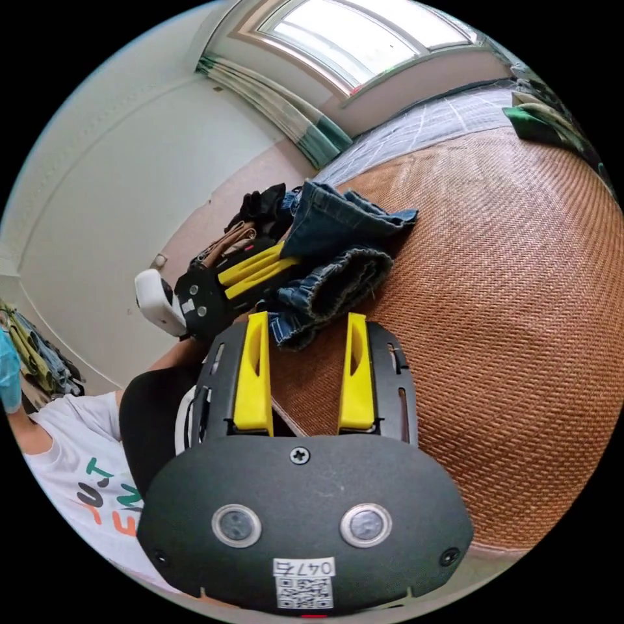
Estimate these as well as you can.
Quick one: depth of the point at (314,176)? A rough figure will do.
71in

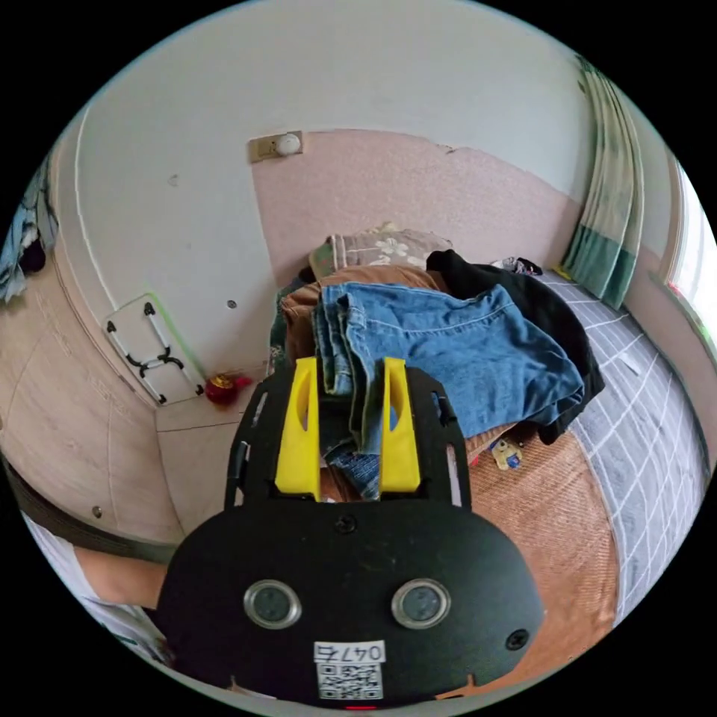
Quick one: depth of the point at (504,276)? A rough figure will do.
14in

